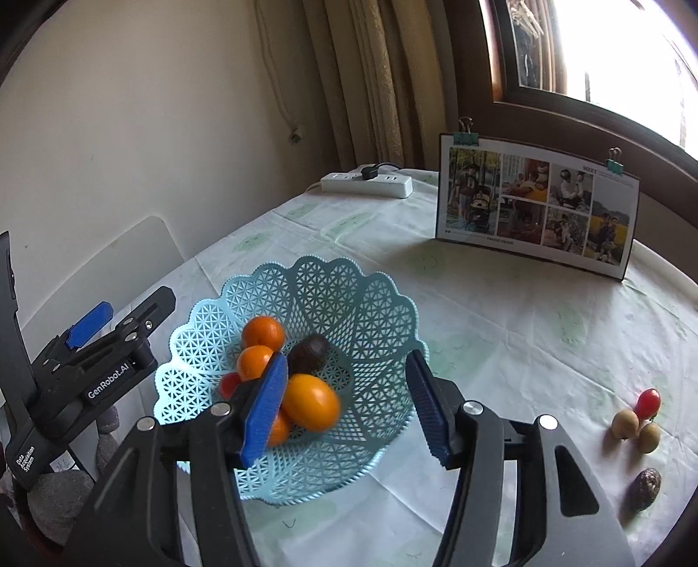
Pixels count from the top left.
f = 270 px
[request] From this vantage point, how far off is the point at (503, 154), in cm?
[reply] 25.7 cm
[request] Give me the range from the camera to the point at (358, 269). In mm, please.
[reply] 239 mm
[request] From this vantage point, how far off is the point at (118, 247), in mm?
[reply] 522 mm
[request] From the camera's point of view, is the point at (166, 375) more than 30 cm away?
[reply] nope
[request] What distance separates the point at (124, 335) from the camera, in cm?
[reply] 9.9 cm
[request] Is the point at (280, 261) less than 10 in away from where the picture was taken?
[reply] nope
